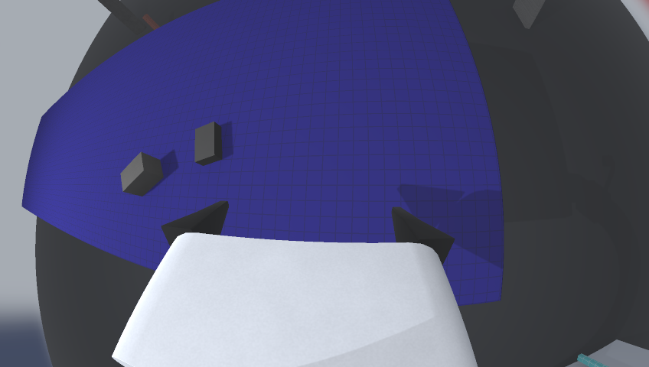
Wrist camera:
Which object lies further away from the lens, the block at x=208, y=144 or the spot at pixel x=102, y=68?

The spot at pixel x=102, y=68.

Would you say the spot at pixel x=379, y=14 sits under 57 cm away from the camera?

Yes.

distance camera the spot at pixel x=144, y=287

108.3 cm.

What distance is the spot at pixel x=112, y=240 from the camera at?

29.3 cm.

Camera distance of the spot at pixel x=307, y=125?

26.1 cm.

